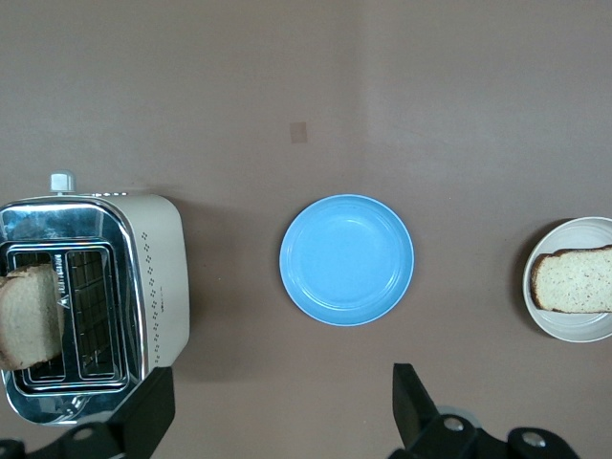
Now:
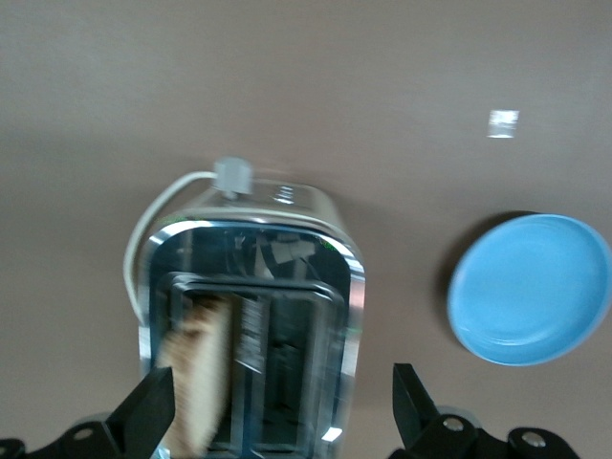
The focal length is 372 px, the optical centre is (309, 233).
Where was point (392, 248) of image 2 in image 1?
[233, 237]
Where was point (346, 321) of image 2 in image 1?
[124, 264]
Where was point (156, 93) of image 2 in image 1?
[41, 142]
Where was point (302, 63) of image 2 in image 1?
[141, 109]
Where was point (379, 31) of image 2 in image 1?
[191, 80]
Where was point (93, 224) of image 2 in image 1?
hidden
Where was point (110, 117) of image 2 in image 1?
[10, 162]
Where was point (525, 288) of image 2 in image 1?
[349, 259]
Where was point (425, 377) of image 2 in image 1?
[286, 347]
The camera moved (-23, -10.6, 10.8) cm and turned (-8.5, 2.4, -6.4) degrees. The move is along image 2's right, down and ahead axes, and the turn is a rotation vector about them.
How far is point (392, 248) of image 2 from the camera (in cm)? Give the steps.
Match in image 1: (233, 237)
Lens distortion: small
Without the rotation = (233, 237) rotated by (8.5, -2.4, 6.4) degrees = (219, 172)
Disparity in x = 219 - 392 = -173 px
Pixels from centre = 219 - 309 = -90 px
Depth = (focal length * move right - pixels from centre * move ahead) / disparity = (372 * (-23) - (-90) * 10.8) / (-173) = (-8556 - (-972)) / (-173) = -7584 / (-173) = 43.8 cm
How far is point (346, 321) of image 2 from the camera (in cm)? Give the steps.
Match in image 1: (124, 264)
Lens distortion: small
Without the rotation = (124, 264) rotated by (8.5, -2.4, 6.4) degrees = (104, 187)
Disparity in x = 104 - 346 = -242 px
Pixels from centre = 104 - 309 = -205 px
Depth = (focal length * move right - pixels from centre * move ahead) / disparity = (372 * (-23) - (-205) * 10.8) / (-242) = (-8556 - (-2214)) / (-242) = -6342 / (-242) = 26.2 cm
